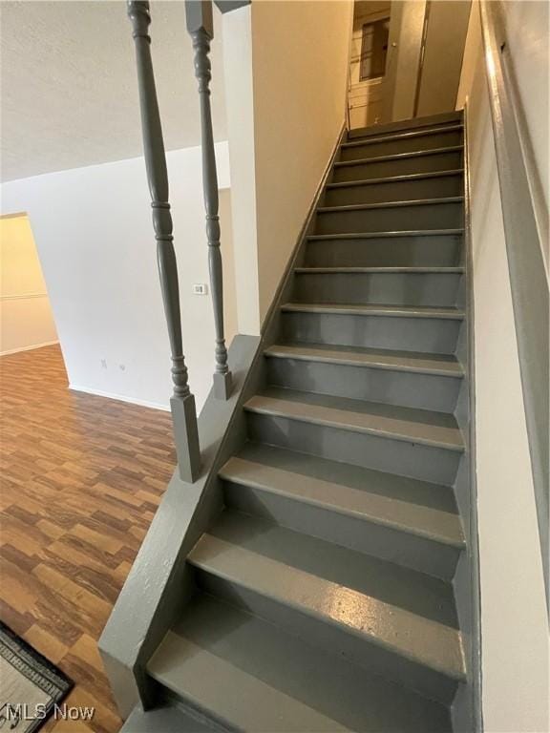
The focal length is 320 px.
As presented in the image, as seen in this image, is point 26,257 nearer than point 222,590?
No

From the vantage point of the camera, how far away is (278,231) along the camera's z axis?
5.11 ft

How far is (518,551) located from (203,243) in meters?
2.65

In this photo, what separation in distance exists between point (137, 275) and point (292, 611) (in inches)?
118

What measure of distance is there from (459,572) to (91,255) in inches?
150

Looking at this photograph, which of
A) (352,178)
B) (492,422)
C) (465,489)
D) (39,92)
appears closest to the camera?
(492,422)

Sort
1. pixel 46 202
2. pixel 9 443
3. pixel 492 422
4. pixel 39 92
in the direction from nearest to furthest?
pixel 492 422
pixel 39 92
pixel 9 443
pixel 46 202

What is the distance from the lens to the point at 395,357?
135cm

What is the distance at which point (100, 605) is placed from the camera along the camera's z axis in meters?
1.43

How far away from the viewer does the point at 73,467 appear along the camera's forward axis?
246 centimetres

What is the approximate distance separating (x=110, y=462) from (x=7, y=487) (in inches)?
26.0

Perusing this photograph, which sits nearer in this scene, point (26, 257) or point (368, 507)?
point (368, 507)

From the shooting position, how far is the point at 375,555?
1.03m

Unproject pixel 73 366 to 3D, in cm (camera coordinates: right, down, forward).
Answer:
(-255, -1, 401)

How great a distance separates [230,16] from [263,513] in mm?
1813

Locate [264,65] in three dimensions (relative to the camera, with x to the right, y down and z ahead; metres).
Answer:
(-0.04, -1.19, 1.26)

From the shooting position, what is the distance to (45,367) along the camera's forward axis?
506 cm

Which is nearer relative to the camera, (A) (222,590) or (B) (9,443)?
(A) (222,590)

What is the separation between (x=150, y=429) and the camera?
10.0ft

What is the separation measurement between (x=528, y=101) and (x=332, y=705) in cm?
158

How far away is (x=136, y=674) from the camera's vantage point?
2.90ft

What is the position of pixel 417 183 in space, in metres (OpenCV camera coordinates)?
(0.89, -1.14, 1.97)

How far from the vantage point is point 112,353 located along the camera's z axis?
3586mm
